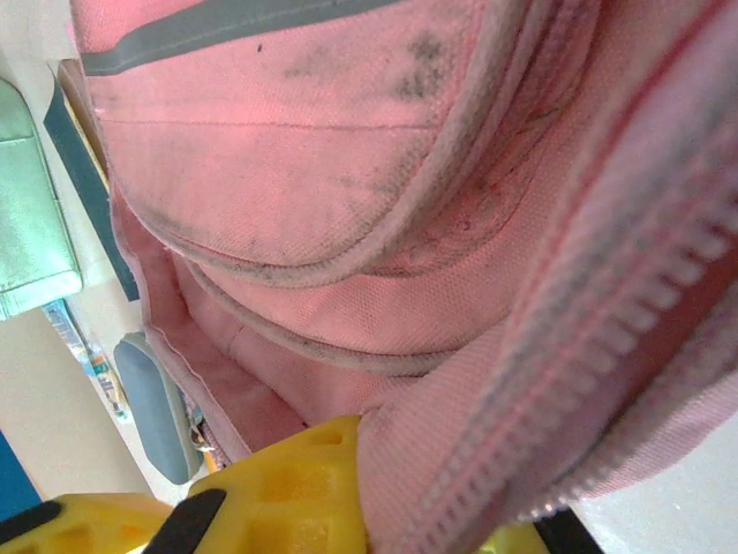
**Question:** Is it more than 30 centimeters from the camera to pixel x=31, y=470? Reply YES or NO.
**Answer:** YES

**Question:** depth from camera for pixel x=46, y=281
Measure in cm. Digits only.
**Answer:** 51.9

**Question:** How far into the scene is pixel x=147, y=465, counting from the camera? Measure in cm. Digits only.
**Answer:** 71.8

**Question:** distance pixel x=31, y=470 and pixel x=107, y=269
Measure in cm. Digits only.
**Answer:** 46.6

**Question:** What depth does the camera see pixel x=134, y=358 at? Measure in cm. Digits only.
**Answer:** 43.4

